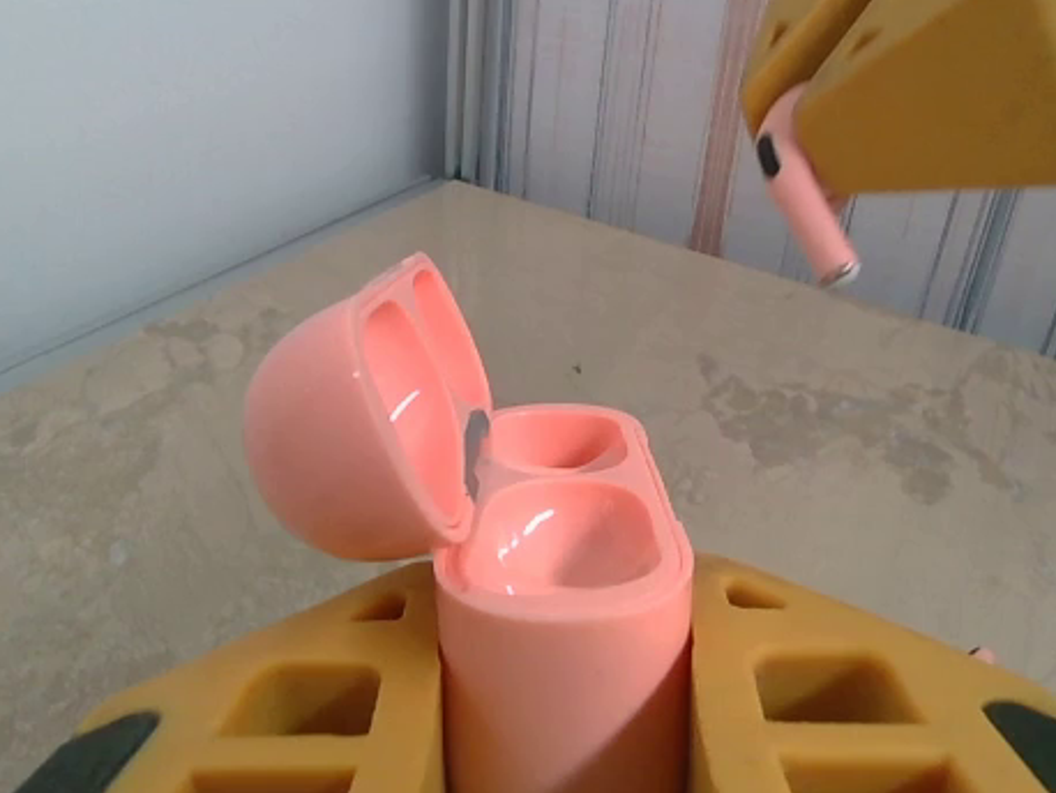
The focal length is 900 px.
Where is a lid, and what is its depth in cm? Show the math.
Location: (370, 402)
Edges: (317, 314), (433, 547)
Size in the image = √((433 − 317)² + (547 − 314)²) = 260 px
True size ≈ 2.0 cm
Depth = focal length × true size ÷ size in the image = 900 × 2.0 ÷ 260 = 6.9 cm
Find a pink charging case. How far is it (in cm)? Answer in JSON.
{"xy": [559, 547], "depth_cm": 7.6}
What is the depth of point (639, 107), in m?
0.800
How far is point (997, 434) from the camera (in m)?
0.543
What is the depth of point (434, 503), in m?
0.068
